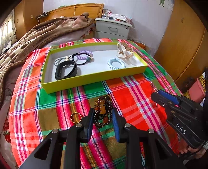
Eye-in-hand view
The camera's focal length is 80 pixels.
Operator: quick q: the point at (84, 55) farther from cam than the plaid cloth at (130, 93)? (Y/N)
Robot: Y
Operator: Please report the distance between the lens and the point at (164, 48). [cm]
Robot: 83.7 cm
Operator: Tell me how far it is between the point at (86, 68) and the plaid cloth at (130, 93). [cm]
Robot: 12.7 cm
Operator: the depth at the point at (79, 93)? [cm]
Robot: 15.9 cm
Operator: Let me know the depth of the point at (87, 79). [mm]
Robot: 160 mm
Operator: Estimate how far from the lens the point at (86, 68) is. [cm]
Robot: 20.2 cm
